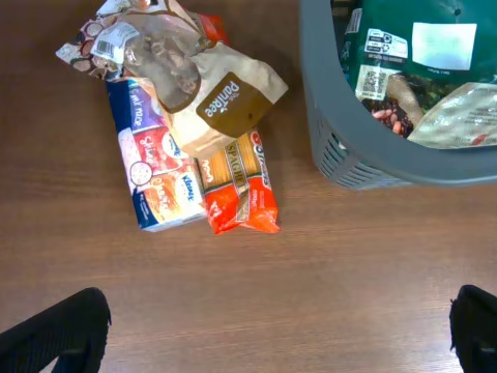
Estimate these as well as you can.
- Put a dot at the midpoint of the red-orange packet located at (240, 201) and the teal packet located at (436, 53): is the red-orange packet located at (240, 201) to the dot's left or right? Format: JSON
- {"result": "left"}
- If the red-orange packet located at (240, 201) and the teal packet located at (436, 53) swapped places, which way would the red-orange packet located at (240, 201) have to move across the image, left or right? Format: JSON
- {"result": "right"}
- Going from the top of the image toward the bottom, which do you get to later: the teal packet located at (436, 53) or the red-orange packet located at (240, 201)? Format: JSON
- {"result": "the red-orange packet"}
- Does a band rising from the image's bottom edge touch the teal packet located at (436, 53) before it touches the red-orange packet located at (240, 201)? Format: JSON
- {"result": "no"}
